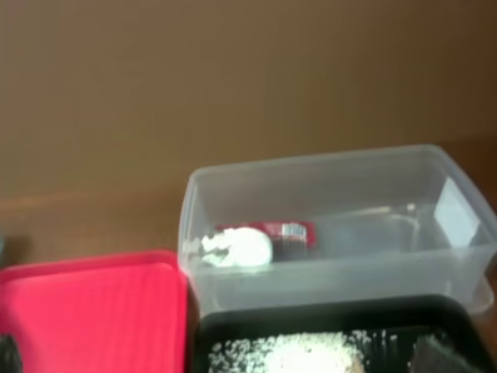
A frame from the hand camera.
### how far till the fingertips are even with the black tray near 412,318
That'd be 26.3 cm.

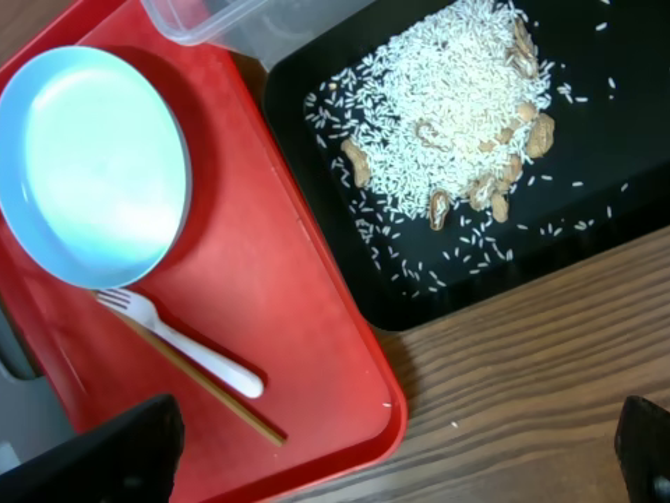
### how far till the fingertips are even with the white fork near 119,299
That'd be 25.3 cm.

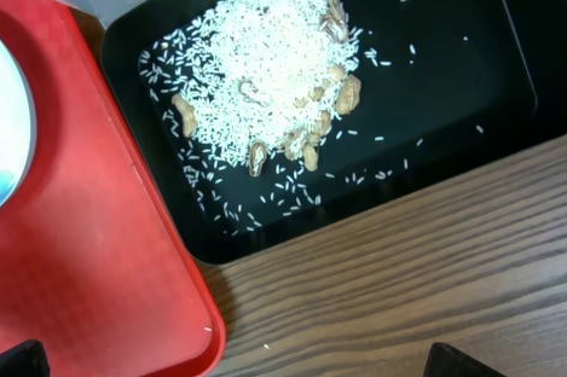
### how far till the fingertips are even with the black tray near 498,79
That'd be 20.6 cm.

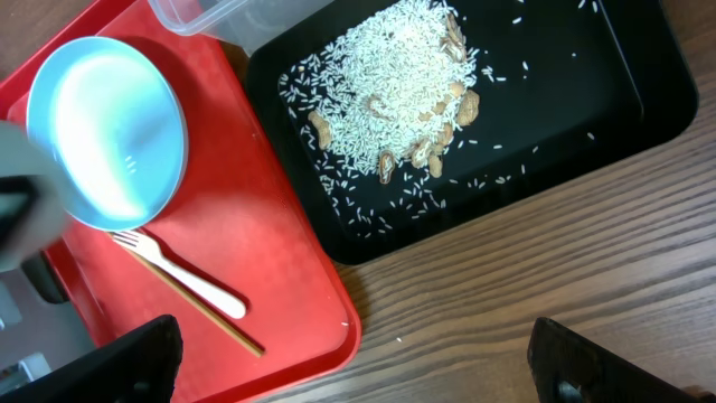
### how far till the fingertips are even with the white fork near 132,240
That'd be 25.3 cm.

